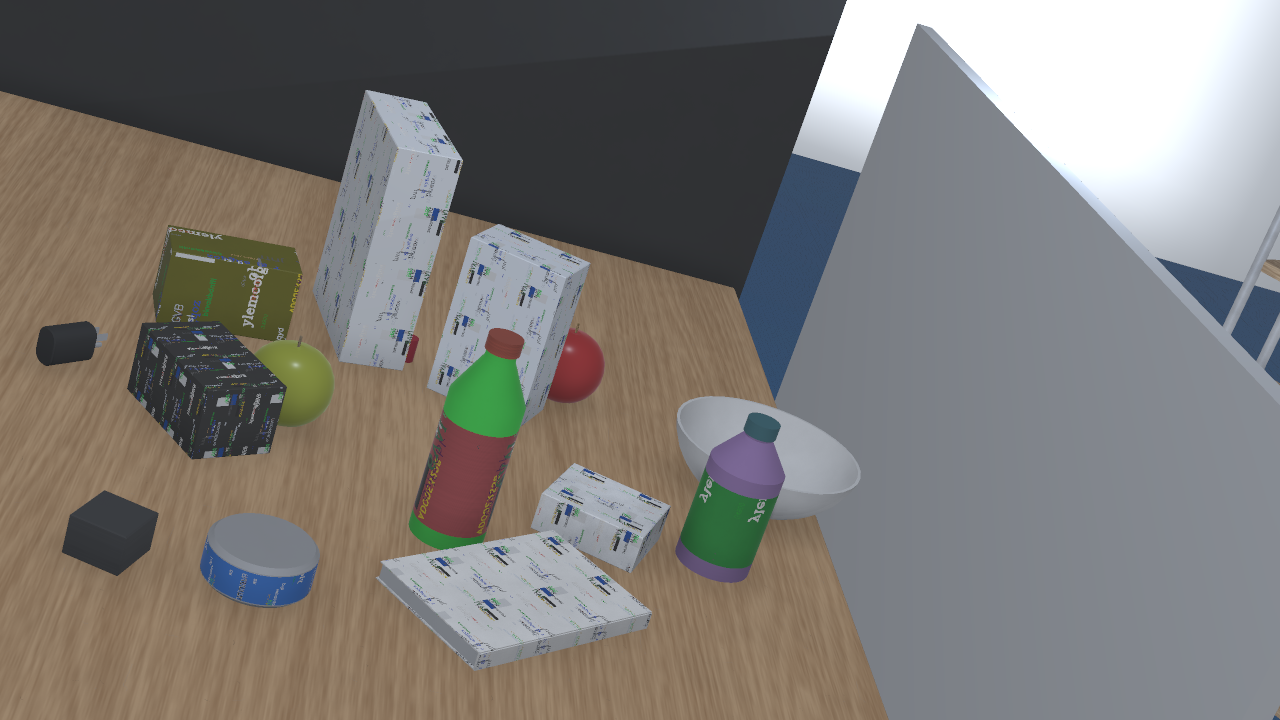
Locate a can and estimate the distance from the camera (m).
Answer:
(259,560), 1.338 m

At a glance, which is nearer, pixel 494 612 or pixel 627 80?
pixel 494 612

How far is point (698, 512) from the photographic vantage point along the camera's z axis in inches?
63.03

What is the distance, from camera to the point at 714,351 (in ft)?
6.961

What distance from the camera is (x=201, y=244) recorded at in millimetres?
1736

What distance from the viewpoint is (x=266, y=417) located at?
154.2cm

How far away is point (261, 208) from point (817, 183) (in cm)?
411.7

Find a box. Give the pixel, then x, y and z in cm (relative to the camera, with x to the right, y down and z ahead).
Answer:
(227, 283), at (-39.3, -7.3, 173.1)

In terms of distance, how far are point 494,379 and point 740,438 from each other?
0.246 meters

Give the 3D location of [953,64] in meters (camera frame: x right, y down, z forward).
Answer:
(0.359, -0.338, 2.080)

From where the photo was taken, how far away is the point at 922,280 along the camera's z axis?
2.000 metres

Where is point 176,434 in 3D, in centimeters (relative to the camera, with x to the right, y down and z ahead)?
(-39.0, 6.3, 152.9)

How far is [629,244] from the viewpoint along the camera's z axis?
231.6 cm

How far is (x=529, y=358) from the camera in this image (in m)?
1.738

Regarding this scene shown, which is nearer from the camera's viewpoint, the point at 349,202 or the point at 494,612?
the point at 494,612

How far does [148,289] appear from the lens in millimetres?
1791

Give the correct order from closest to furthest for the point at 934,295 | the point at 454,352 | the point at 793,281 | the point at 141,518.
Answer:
1. the point at 141,518
2. the point at 454,352
3. the point at 934,295
4. the point at 793,281

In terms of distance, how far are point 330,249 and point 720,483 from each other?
53.2cm

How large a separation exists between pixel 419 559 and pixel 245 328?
1.364ft
